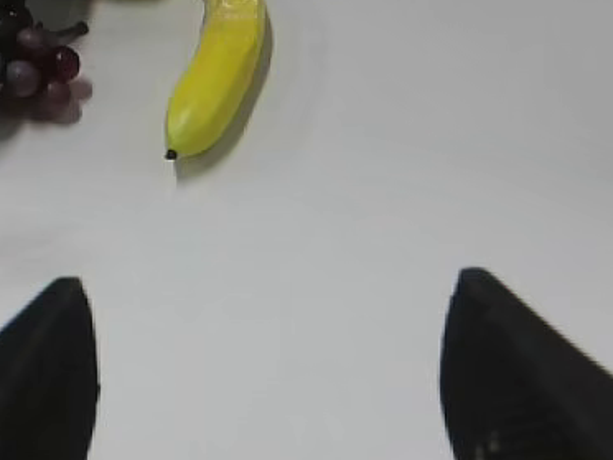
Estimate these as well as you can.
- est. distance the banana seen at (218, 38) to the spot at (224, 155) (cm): 6.3
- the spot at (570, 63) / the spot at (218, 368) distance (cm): 28.2
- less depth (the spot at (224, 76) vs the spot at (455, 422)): spot at (455, 422)
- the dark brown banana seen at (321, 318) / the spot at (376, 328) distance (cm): not in frame
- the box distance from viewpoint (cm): no box visible
